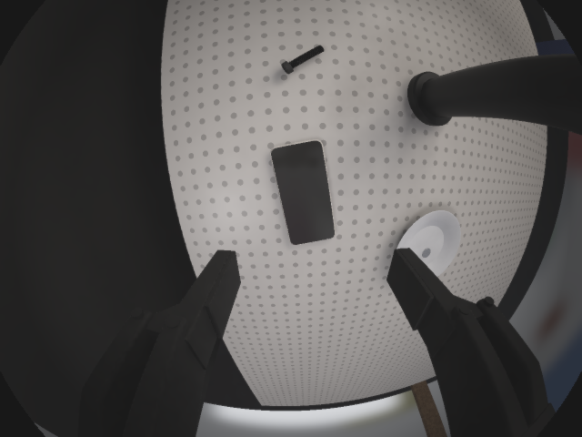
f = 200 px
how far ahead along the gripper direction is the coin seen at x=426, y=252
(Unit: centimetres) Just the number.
21.3
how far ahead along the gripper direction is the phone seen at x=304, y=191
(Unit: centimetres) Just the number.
20.5
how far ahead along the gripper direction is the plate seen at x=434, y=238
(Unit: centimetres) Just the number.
21.5
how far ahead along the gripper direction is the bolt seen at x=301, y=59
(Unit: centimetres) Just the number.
19.9
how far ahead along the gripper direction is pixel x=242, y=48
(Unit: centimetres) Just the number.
21.1
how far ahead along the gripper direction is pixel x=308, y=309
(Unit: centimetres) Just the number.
21.4
